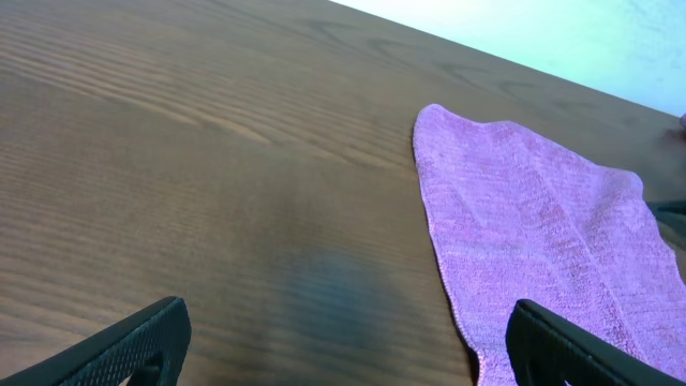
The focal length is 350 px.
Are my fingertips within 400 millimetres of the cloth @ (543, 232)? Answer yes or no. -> Yes.
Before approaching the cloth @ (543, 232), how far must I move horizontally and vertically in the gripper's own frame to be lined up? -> 193 millimetres right, then 109 millimetres down.
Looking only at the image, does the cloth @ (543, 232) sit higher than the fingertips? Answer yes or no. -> Yes.
